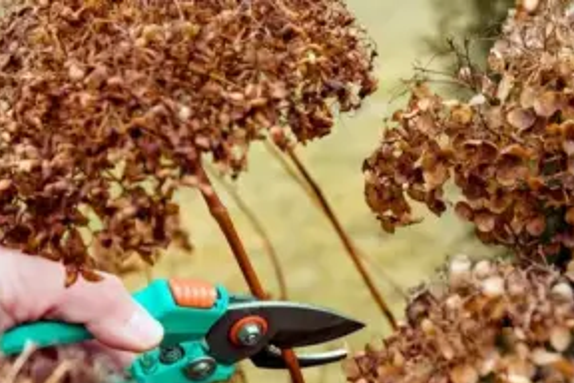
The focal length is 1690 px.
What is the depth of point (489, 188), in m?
0.80
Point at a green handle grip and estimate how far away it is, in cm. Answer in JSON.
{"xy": [158, 362], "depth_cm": 79.9}
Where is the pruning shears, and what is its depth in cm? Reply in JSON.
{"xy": [200, 336], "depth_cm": 79.9}
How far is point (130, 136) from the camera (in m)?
0.71
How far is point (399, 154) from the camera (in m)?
0.83
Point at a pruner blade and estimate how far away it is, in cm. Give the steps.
Location: (280, 332)
Opposite edges: (210, 334), (363, 326)
Size in the image = √((363 − 210)² + (334 − 326)²) = 153 px
Real size ≈ 7.5 cm
Distance = focal length × real size / size in the image = 1690 × 7.5 / 153 = 82.8 cm
